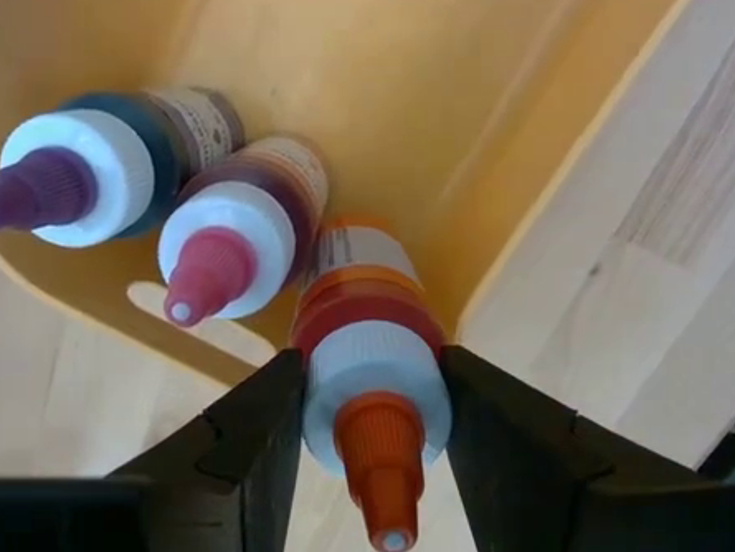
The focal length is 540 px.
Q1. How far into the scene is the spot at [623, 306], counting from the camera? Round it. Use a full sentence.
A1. The spot at [623, 306] is at a depth of 9 in.

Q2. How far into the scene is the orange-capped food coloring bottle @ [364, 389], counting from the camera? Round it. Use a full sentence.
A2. The orange-capped food coloring bottle @ [364, 389] is at a depth of 4 in.

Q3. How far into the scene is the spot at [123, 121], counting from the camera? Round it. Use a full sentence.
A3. The spot at [123, 121] is at a depth of 4 in.

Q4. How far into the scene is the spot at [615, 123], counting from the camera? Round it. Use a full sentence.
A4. The spot at [615, 123] is at a depth of 8 in.

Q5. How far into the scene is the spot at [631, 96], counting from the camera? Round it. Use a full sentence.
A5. The spot at [631, 96] is at a depth of 8 in.

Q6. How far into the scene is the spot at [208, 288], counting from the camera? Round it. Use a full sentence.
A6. The spot at [208, 288] is at a depth of 4 in.

